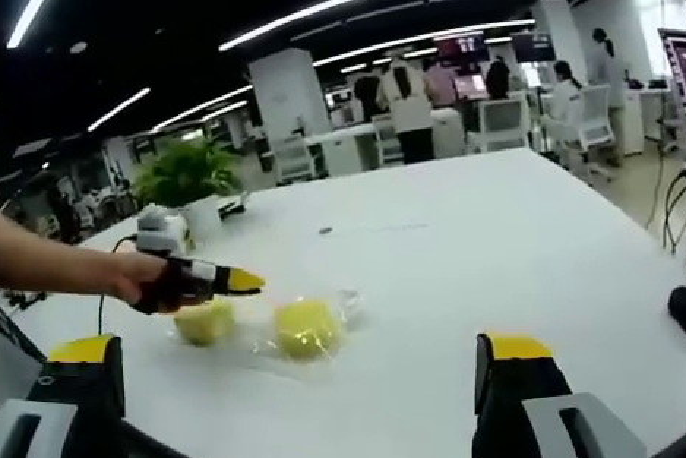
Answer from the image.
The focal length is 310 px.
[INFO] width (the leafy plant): 0.193 m
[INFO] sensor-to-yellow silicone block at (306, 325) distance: 0.366 m
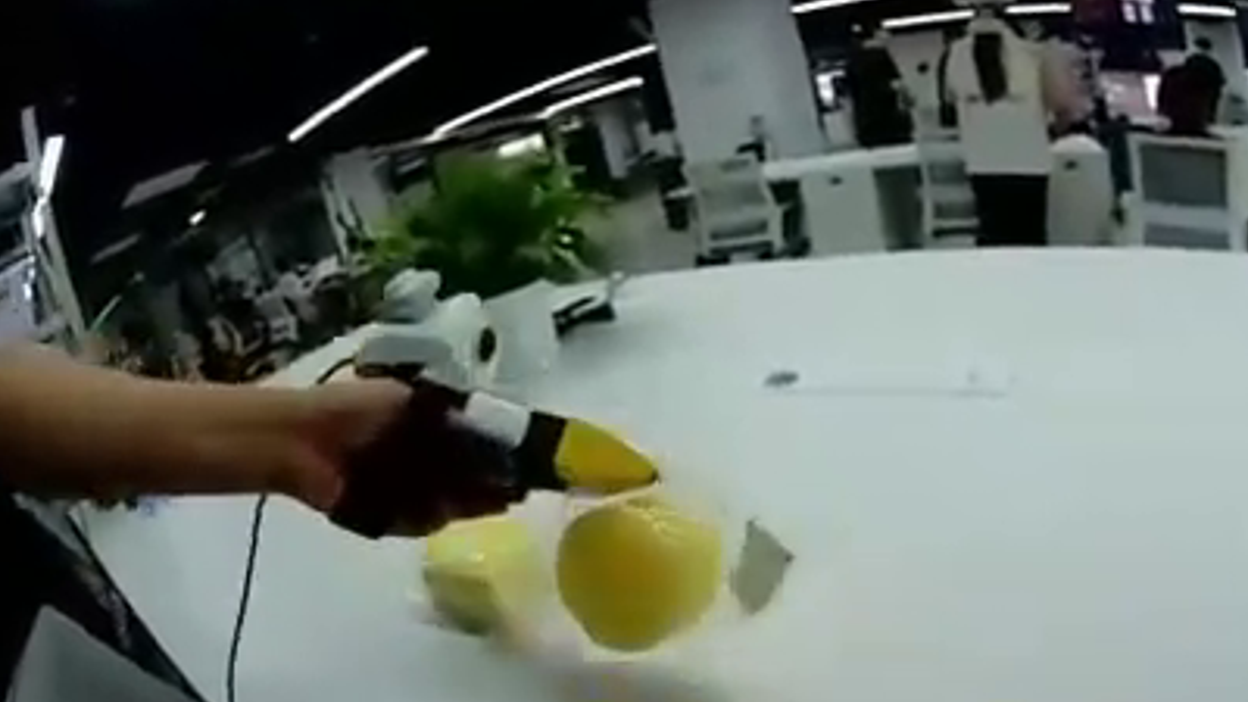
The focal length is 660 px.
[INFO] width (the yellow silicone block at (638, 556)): 0.084 m
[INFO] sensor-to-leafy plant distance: 0.848 m
